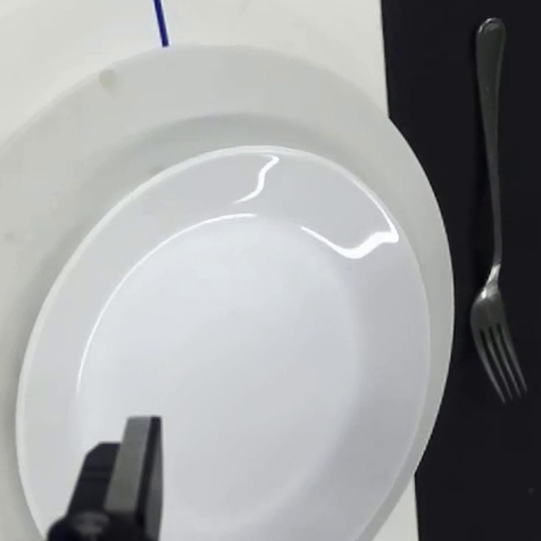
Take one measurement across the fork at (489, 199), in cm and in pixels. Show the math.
Real size: about 18.8 cm
Edge pixels: (478, 26), (502, 399)
Size in the image = sqrt((502 - 478)^2 + (399 - 26)^2) = 374 px
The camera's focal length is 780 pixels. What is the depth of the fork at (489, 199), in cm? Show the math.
Depth = focal length * real size / size in the image = 780 * 18.8 / 374 = 39.2 cm
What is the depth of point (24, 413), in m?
0.260
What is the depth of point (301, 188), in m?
0.301
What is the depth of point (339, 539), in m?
0.352
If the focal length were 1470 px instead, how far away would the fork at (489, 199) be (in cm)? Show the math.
Depth = focal length * real size / size in the image = 1470 * 18.8 / 374 = 73.9 cm
